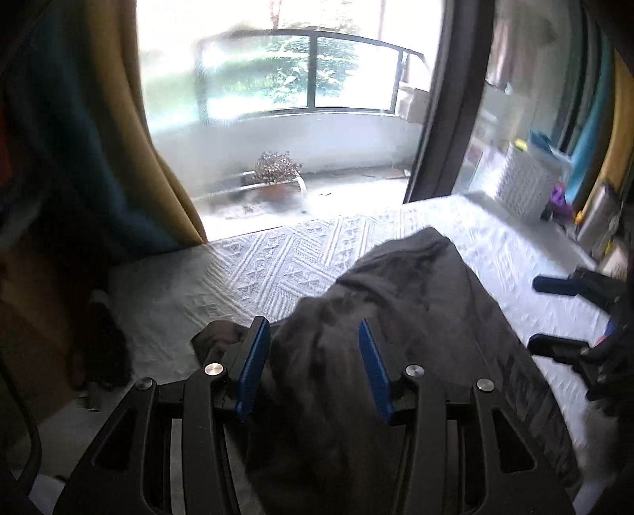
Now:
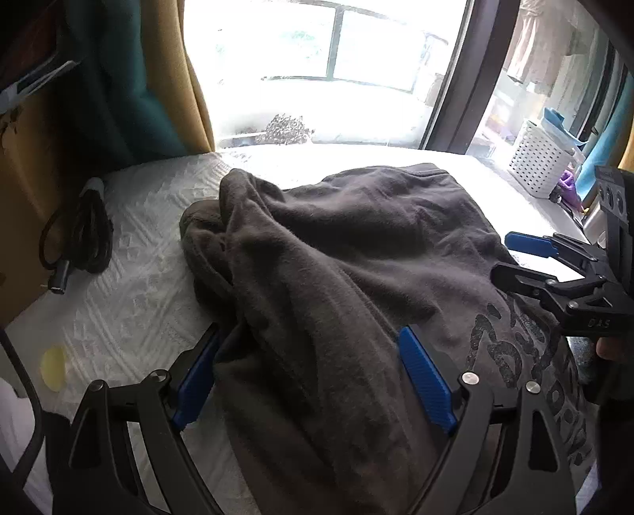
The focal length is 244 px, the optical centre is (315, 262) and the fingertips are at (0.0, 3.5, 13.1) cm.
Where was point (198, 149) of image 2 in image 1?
[189, 240]
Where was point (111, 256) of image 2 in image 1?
[131, 369]
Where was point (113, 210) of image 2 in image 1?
[122, 319]
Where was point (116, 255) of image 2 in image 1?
[136, 368]
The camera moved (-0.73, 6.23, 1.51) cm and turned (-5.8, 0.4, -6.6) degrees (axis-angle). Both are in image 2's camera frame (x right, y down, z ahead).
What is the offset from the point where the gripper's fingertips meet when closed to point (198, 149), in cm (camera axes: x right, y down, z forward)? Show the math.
In image 1: (189, 240)
Lens distortion: too large to triangulate
Estimated depth ≈ 22.7 cm
Right of the camera ≈ -12.9 cm
Down from the camera ≈ -12.6 cm
From the fingertips = (right, down, depth) - fingertips = (-12.9, -12.6, 22.7) - (0.0, 3.5, 13.1) = (-12.9, -16.1, 9.6) cm
Would closing now pinch that exact spot? no
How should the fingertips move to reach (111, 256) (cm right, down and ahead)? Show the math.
In image 1: (131, 369)
Lens distortion: too large to triangulate
Estimated depth ≈ 14.0 cm
Right of the camera ≈ -15.7 cm
Down from the camera ≈ -0.5 cm
From the fingertips = (right, down, depth) - fingertips = (-15.7, -0.5, 14.0) - (0.0, 3.5, 13.1) = (-15.7, -4.0, 0.9) cm
Would closing now pinch that exact spot? no
